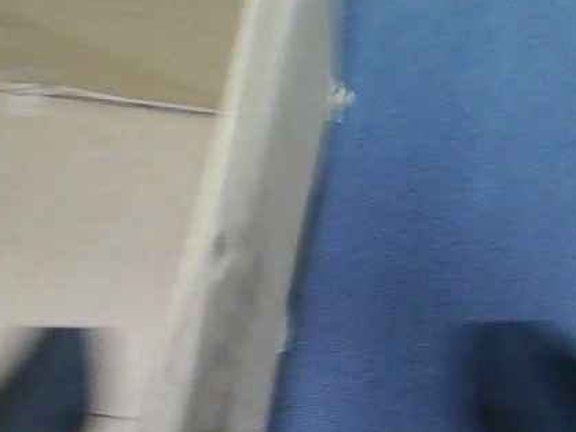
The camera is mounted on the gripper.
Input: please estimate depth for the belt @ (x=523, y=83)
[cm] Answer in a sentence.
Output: The scene depth at the belt @ (x=523, y=83) is 36.5 cm.
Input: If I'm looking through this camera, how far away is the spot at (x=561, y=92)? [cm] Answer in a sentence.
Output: Relative to the camera, the spot at (x=561, y=92) sits at a depth of 36.0 cm.
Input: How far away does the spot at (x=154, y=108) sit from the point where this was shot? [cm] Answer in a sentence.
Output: Relative to the camera, the spot at (x=154, y=108) sits at a depth of 35.0 cm.
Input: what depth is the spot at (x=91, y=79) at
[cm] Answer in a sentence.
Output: Relative to the camera, the spot at (x=91, y=79) sits at a depth of 34.2 cm.
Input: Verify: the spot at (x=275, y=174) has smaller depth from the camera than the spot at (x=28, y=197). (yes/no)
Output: Yes
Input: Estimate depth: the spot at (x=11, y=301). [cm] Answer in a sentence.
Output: The distance from the camera to the spot at (x=11, y=301) comes out to 31.2 cm.
